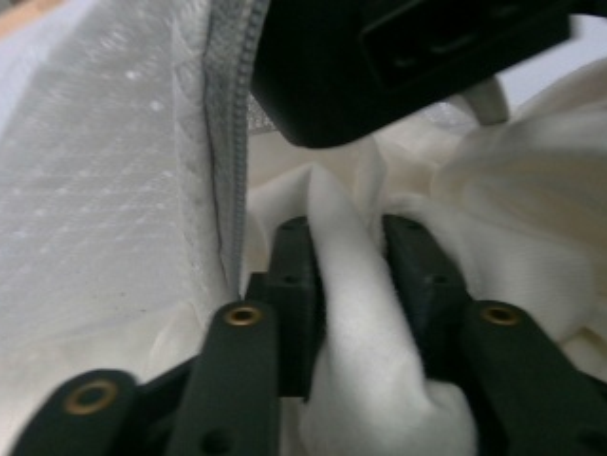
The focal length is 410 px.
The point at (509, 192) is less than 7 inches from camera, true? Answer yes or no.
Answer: yes
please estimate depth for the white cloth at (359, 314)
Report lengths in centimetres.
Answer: Estimated at 7.6 centimetres.
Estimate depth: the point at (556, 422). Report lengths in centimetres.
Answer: 5.0 centimetres, roughly.
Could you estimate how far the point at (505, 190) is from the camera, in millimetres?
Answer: I'd estimate 102 millimetres.
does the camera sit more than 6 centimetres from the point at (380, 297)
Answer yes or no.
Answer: yes
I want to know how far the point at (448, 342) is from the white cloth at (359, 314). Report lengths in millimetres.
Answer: They're about 17 millimetres apart.
